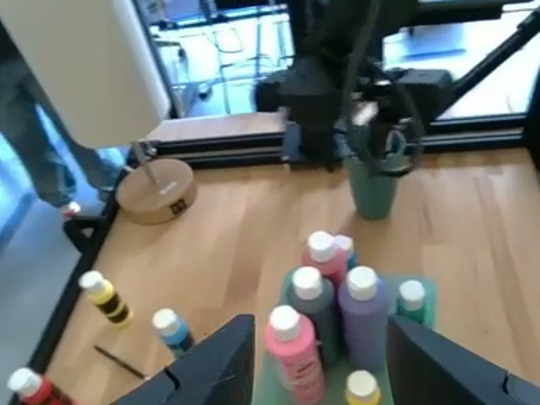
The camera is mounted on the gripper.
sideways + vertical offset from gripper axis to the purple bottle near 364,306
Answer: right: 74 mm, down: 143 mm
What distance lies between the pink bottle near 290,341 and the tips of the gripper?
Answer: roughly 331 mm
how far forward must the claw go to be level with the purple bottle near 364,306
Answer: roughly 305 mm
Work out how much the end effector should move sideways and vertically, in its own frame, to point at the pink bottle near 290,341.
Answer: right: 2 mm, down: 170 mm
